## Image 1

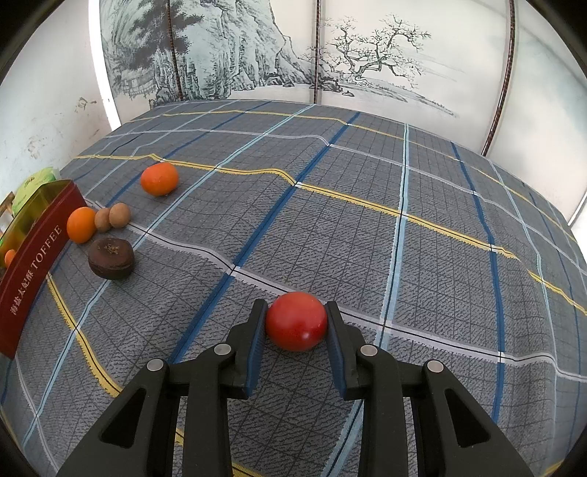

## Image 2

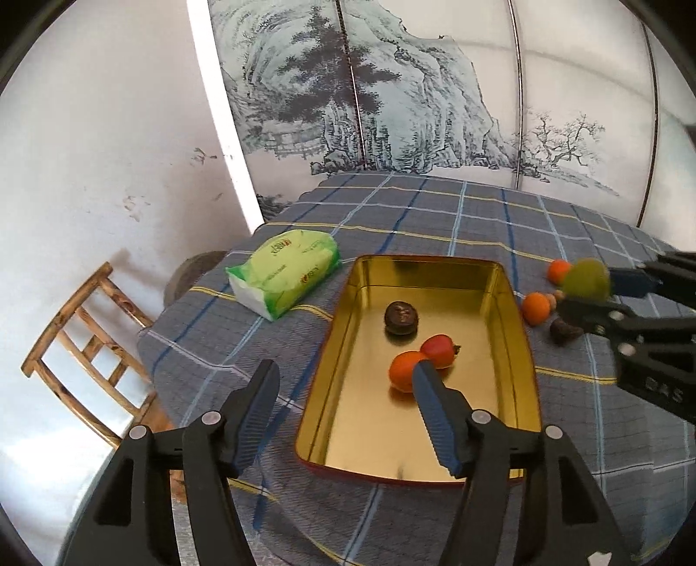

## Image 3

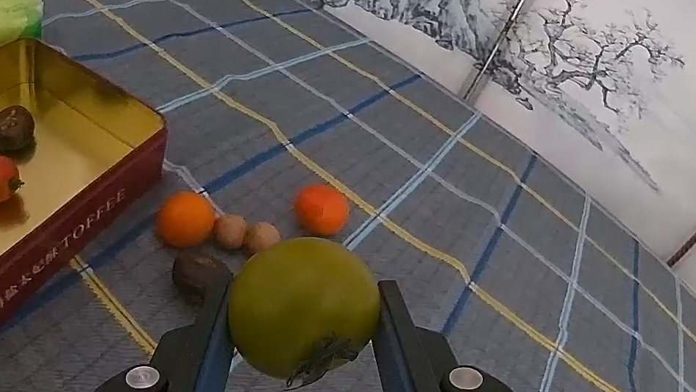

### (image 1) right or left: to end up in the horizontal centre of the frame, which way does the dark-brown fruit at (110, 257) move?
Right

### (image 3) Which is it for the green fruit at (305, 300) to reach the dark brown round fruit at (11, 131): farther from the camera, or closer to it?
Farther

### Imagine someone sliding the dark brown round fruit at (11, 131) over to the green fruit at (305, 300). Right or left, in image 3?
Right

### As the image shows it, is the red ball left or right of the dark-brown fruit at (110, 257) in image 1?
Right

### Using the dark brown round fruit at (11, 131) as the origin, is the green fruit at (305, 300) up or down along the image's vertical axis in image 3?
Down

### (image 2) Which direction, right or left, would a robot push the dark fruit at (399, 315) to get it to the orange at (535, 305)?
Right

